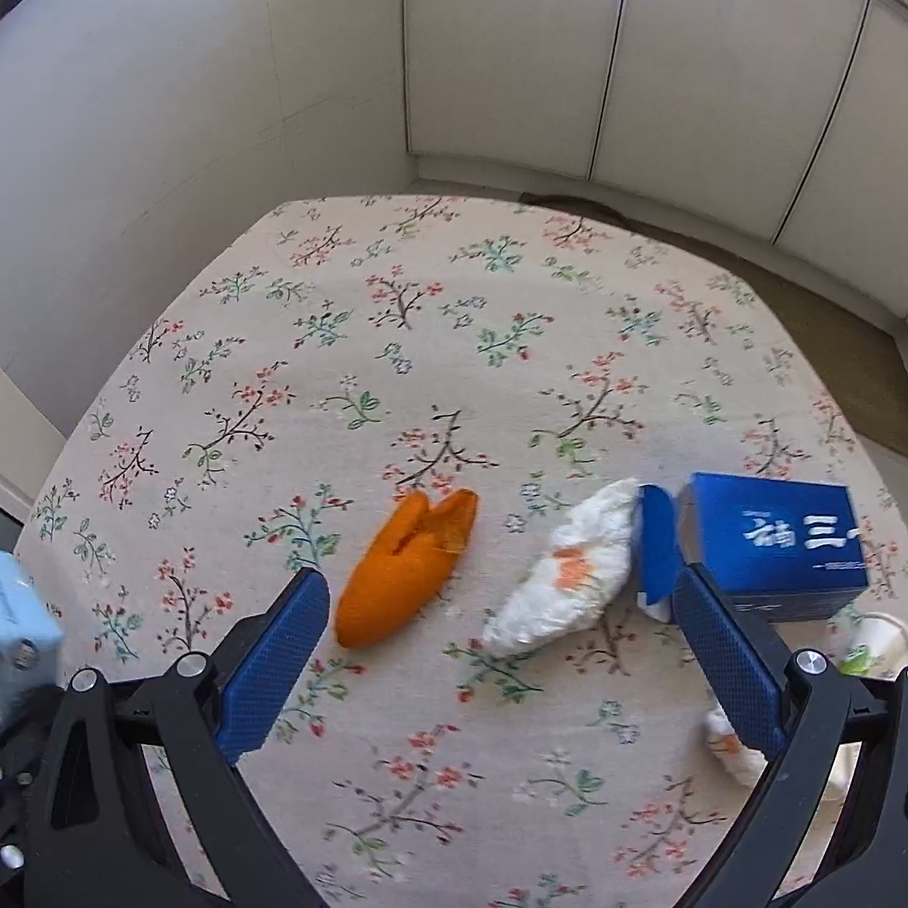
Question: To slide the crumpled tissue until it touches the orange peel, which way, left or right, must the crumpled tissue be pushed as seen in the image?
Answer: left

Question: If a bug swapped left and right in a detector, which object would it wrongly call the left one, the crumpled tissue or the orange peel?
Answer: the crumpled tissue

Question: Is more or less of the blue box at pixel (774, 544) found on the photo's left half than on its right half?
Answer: less

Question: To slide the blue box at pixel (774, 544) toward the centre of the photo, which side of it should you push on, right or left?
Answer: right

